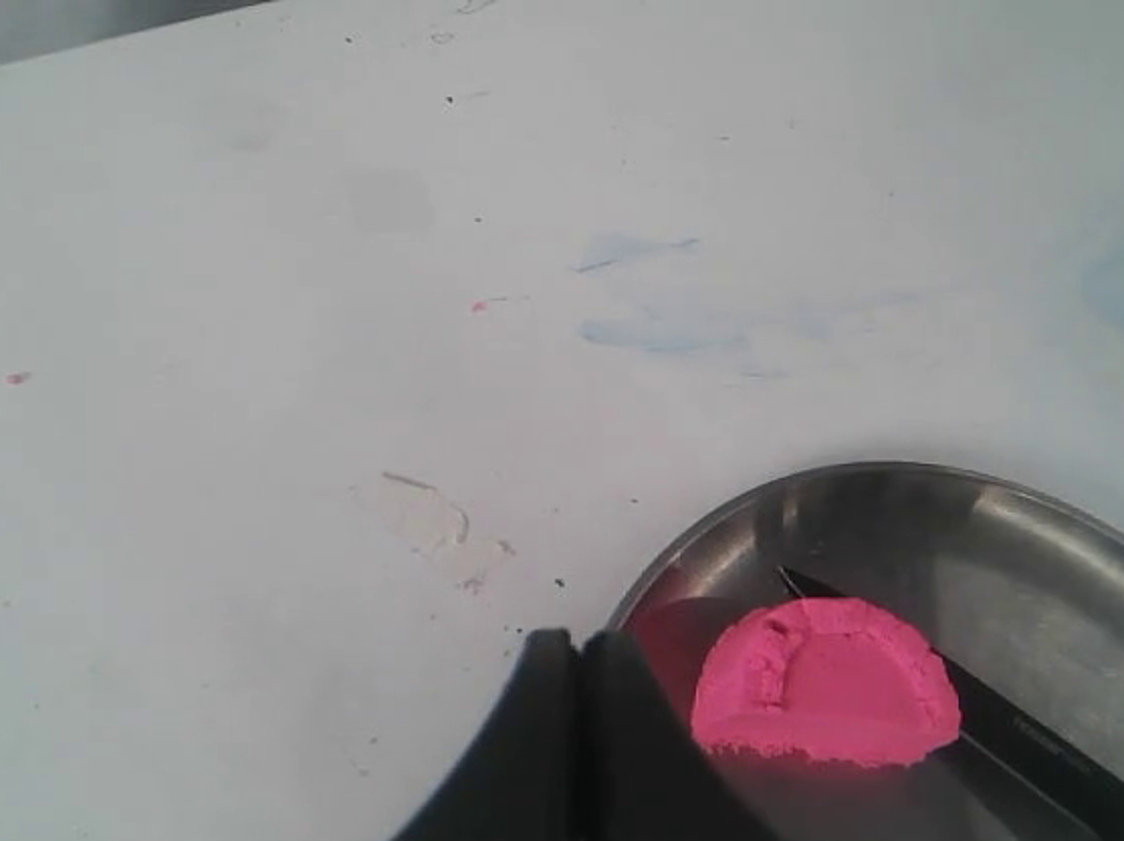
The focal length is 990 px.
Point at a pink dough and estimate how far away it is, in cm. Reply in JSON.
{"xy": [820, 680], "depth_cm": 27.5}
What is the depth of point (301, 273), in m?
0.35
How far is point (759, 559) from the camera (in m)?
0.32
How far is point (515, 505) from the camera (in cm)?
31.6
